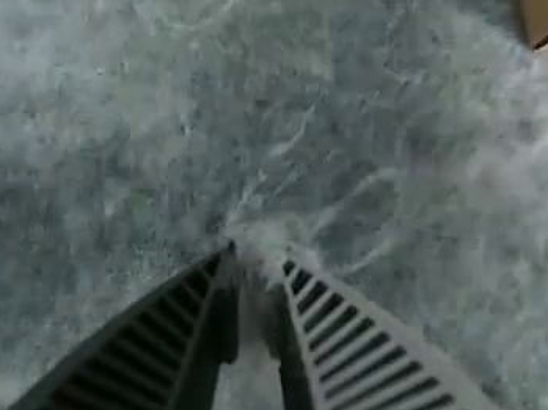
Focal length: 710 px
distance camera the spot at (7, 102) 17.4 cm
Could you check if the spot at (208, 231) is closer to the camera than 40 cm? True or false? true
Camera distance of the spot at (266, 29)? 18.5 cm
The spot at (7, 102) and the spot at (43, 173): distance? 2.0 cm
